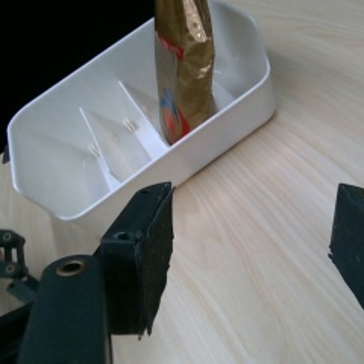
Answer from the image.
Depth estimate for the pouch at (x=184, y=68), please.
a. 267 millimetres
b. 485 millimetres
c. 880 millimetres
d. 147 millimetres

a.

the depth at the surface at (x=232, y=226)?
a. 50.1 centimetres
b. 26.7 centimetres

b.

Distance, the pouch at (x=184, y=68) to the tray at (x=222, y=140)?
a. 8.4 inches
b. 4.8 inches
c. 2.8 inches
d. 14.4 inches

c.

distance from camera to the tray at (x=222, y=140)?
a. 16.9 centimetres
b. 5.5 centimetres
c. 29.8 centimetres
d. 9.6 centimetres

c.

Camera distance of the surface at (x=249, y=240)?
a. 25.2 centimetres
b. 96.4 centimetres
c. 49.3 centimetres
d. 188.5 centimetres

a.

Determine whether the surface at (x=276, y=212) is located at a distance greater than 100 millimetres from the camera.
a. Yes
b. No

a.

